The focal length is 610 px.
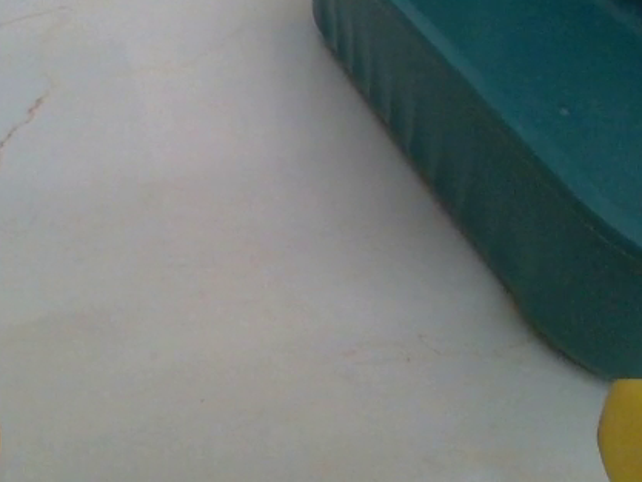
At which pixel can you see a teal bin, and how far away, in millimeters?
[562, 114], 234 millimeters

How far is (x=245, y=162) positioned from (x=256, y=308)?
61mm

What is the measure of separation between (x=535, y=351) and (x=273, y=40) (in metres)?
0.168

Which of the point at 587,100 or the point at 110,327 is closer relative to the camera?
the point at 110,327

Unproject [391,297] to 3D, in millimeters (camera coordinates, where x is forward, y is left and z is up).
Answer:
(185, -21, -17)

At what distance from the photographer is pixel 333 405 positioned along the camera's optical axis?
0.164 meters

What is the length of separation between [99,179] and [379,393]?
0.121 metres

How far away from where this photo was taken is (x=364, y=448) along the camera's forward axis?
158 millimetres

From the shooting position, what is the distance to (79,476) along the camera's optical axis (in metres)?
0.150

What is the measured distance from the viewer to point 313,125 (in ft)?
0.754

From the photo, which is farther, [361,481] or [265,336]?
[265,336]

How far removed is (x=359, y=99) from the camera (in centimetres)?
24.0

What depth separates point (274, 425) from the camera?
6.32 inches

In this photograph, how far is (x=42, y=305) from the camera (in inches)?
7.01

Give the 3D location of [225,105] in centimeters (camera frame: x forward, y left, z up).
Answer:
(23.5, 3.8, 5.4)

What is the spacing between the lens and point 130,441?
0.513 feet

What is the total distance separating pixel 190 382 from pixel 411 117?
106 millimetres

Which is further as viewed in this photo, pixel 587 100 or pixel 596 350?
pixel 587 100
